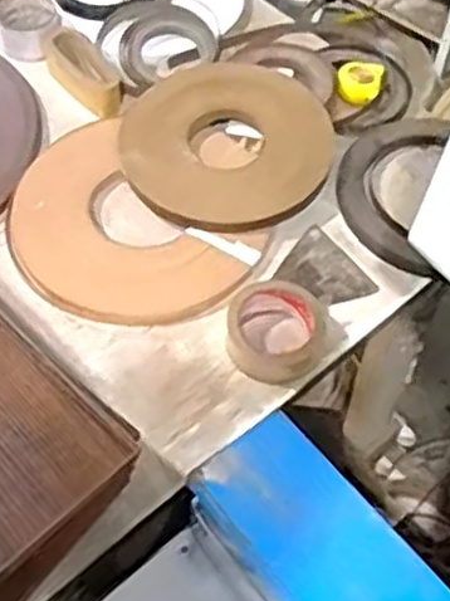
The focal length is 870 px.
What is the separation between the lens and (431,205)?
59.7cm

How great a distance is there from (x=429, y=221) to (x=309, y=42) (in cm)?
63.4

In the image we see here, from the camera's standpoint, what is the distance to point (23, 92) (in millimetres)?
1092

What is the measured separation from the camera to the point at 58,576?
0.776 m

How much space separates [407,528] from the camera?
1.687 metres

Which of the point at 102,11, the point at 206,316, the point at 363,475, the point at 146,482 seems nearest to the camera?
the point at 146,482

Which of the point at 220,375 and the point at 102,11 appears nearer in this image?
the point at 220,375

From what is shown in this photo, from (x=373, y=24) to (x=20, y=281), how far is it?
6.088 ft

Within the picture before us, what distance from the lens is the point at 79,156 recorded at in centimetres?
102.2

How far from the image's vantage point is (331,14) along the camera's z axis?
101.40 inches

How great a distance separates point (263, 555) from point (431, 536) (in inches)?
42.64

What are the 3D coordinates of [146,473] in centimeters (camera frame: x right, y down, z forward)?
(-7.4, 16.1, 83.4)

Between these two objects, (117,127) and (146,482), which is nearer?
(146,482)

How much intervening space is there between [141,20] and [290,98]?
0.243 meters

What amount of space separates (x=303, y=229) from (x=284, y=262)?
0.168 ft

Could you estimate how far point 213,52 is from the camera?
1158mm

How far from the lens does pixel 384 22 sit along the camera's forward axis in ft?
8.134

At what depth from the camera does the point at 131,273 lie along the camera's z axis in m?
0.956

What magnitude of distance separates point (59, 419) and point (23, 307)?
0.847 feet

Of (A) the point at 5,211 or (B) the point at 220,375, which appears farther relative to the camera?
(A) the point at 5,211

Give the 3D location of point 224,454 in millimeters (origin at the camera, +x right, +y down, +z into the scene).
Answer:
(-1, 124, 719)

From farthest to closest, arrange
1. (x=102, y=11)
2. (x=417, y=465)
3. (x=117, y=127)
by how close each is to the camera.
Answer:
1. (x=417, y=465)
2. (x=102, y=11)
3. (x=117, y=127)

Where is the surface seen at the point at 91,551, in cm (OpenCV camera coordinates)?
(-11.8, 21.9, 78.9)
